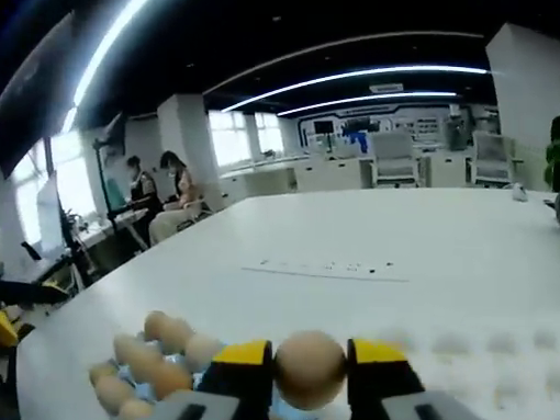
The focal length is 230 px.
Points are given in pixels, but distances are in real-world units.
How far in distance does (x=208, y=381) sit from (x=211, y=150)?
4.81m

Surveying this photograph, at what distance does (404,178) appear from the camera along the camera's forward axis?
2.10 m

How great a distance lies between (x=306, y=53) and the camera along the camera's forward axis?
130.29 inches

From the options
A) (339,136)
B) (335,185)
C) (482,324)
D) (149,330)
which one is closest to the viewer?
(482,324)

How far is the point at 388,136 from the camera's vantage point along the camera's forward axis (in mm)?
2061

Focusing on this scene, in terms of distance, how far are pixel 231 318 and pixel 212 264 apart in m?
0.20

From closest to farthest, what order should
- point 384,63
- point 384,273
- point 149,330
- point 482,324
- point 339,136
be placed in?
point 482,324, point 149,330, point 384,273, point 384,63, point 339,136

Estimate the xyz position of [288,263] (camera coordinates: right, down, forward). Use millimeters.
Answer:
(14, 96, 406)

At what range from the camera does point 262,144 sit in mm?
6137

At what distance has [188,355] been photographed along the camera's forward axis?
171 mm

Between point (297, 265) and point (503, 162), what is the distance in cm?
252.4

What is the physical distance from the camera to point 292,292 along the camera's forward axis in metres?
0.32

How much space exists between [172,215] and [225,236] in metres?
1.67

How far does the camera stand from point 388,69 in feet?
12.13

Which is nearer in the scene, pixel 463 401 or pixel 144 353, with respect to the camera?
pixel 463 401

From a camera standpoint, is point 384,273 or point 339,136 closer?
point 384,273

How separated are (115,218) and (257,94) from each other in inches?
176.86

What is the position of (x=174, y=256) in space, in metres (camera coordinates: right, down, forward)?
(-0.290, 0.117, 0.571)

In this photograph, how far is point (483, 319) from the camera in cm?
15.9

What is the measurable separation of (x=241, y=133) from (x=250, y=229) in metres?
5.92

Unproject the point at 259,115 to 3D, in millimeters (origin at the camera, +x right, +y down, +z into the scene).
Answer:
(-613, -2616, 6025)

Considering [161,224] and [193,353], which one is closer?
[193,353]

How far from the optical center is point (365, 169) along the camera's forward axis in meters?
2.40
